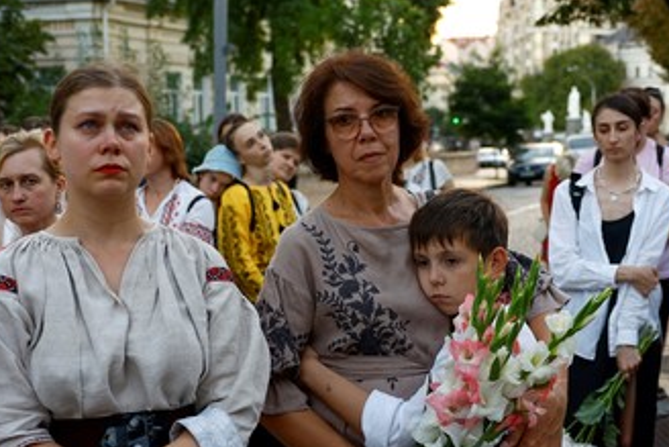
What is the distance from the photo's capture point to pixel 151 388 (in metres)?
2.62

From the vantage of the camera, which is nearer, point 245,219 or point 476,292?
point 476,292

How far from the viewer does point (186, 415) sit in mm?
2717

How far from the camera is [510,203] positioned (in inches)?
1431

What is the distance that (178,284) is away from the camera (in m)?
2.73

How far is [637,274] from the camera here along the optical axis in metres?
5.21

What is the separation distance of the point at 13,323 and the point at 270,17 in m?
23.7

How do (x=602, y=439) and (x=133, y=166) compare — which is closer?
(x=133, y=166)

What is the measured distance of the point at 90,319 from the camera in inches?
102

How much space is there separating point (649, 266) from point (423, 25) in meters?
32.5

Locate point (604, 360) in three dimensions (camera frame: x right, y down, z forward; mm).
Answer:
(1236, 625, 5336)

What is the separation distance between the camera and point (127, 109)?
2.77m

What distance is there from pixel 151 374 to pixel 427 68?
38190 millimetres

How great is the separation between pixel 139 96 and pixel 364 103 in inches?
21.9

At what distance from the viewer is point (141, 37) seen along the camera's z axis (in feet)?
122

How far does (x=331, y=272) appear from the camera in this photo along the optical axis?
2.96 metres

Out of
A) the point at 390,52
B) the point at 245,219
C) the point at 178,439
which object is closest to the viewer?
the point at 178,439

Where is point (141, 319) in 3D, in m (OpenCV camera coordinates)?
(-0.43, 0.21, 2.62)

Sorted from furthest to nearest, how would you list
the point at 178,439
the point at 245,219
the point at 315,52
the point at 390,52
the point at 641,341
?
1. the point at 390,52
2. the point at 315,52
3. the point at 245,219
4. the point at 641,341
5. the point at 178,439

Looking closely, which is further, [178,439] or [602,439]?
[602,439]

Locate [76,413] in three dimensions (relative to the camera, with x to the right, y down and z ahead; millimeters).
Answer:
(-565, 416, 2598)

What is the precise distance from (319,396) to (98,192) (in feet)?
2.45

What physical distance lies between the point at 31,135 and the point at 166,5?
2333 cm
